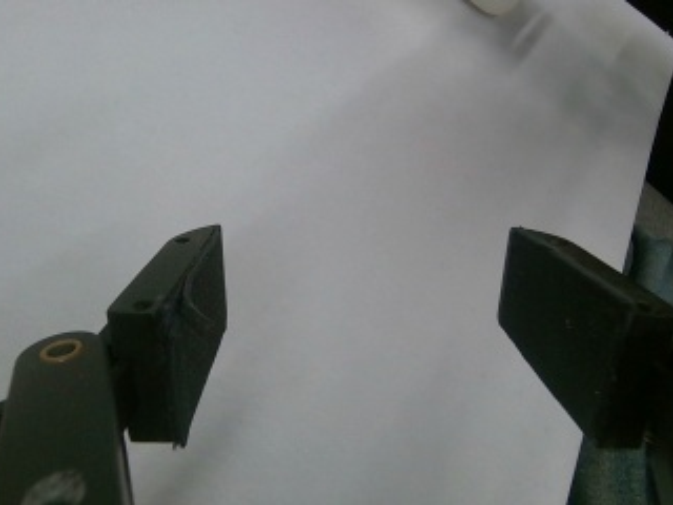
Prompt: Is it the case that the spot at 495,49 is closer to the camera than the spot at 76,152?
a) No
b) Yes
Response: a)

Prompt: Is the spot at 299,419 set back farther from the camera than the spot at 200,30?
a) No
b) Yes
Response: a)

Prompt: What's the straight distance from the spot at 495,49 over to the spot at 356,261?
a) 5.9 cm
b) 22.4 cm
c) 14.3 cm
d) 9.2 cm
Response: b)

Prompt: How much distance separates the camera from the spot at 345,188?
a) 11.9 cm
b) 39.7 cm
c) 21.7 cm
Response: c)

Prompt: If I'm looking through this camera, how far away is the spot at 95,139?
a) 38.5 cm
b) 17.7 cm
c) 3.8 cm
d) 8.2 cm
Response: b)

Prompt: For this image, determine the depth of the spot at 356,261.
a) 6.3 cm
b) 20.0 cm
c) 11.3 cm
d) 3.6 cm
Response: b)

